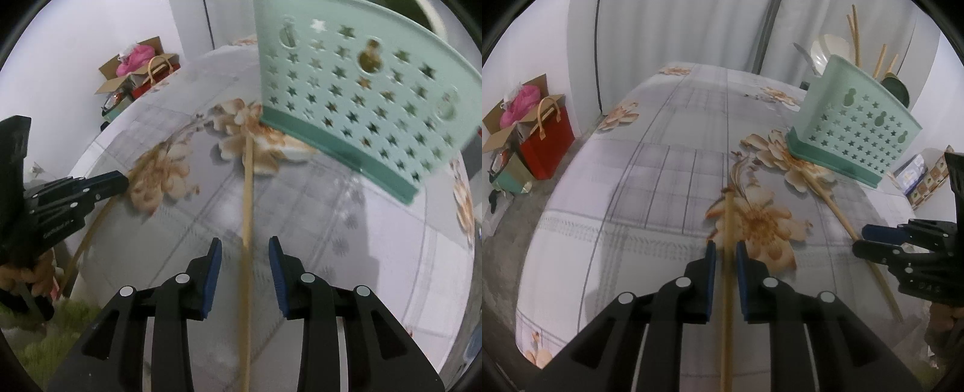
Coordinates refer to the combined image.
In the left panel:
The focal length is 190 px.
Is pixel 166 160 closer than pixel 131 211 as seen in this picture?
No

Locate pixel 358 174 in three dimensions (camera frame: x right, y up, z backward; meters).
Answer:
(0.105, 0.023, -0.151)

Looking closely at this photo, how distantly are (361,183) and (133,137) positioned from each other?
0.276m

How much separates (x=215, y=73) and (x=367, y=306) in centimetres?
35.6

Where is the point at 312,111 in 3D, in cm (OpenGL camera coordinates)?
(5.7, 7.5, -14.1)

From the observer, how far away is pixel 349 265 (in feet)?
0.383

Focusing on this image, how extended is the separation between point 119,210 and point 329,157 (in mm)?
215

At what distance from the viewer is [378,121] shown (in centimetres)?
10.3

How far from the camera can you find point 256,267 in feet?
0.412

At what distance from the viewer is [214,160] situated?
6.83 inches

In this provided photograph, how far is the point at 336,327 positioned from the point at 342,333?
77mm

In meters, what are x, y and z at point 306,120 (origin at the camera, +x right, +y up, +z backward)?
(0.055, 0.072, -0.153)

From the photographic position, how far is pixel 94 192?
12.6 cm

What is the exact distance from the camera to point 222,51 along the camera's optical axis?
336 millimetres

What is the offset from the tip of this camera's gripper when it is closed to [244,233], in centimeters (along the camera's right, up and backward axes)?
(-0.3, 1.0, -0.8)

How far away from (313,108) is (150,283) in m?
0.197

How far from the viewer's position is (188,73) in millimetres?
285

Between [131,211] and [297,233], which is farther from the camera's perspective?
[131,211]

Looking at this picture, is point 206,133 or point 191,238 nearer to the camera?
point 191,238

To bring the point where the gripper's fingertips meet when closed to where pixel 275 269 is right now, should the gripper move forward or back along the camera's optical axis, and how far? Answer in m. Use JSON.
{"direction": "back", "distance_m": 0.032}

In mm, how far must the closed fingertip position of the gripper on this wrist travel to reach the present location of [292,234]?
35

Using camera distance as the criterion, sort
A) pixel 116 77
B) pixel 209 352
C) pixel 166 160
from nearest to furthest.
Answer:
pixel 209 352, pixel 166 160, pixel 116 77

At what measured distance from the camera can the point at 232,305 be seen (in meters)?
0.114

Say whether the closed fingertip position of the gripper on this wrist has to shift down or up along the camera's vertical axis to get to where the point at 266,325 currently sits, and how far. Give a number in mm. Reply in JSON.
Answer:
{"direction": "down", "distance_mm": 50}

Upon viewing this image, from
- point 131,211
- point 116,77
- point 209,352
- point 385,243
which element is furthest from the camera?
point 116,77

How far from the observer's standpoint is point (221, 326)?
107mm

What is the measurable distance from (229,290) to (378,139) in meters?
0.162
